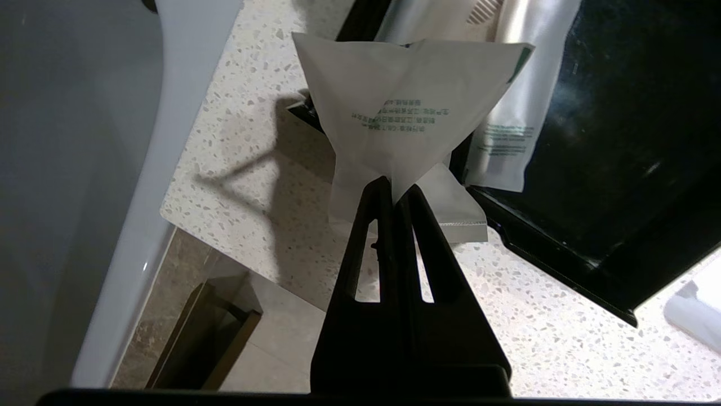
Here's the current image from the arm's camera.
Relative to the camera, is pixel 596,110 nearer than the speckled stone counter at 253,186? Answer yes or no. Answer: Yes
